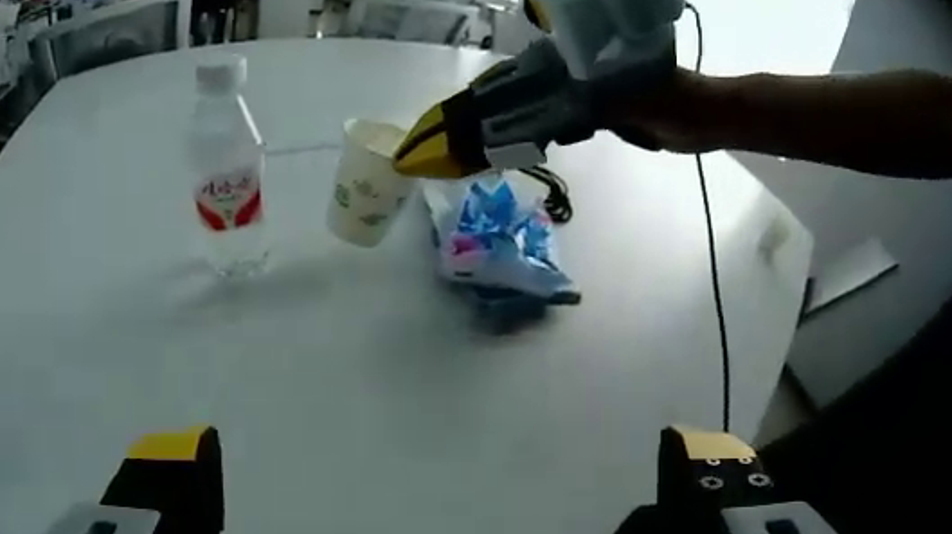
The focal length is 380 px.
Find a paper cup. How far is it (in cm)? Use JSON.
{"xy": [369, 193], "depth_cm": 27.8}
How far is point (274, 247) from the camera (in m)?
0.323
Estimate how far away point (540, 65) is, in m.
0.211
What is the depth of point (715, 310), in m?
0.397
